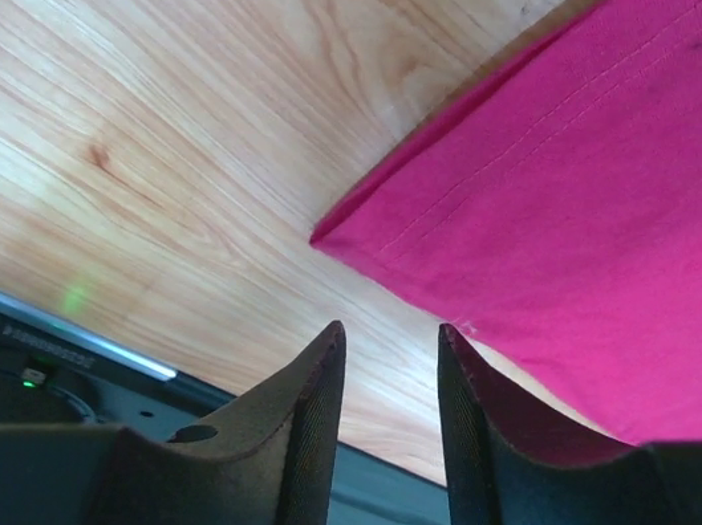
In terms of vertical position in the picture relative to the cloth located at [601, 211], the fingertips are further down.
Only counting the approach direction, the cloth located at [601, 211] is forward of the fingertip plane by 2.9cm.
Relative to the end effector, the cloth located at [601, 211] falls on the right.
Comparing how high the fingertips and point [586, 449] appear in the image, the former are higher.
